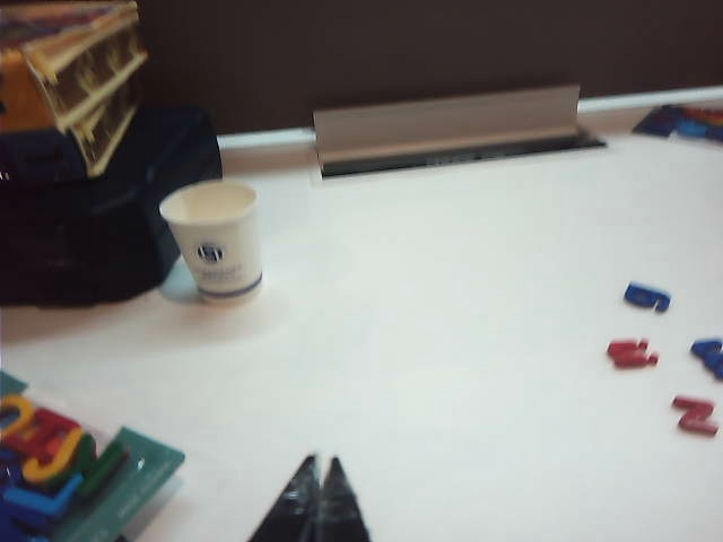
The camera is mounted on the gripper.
The true width of the cup at <217, 243> is 6.0 centimeters.
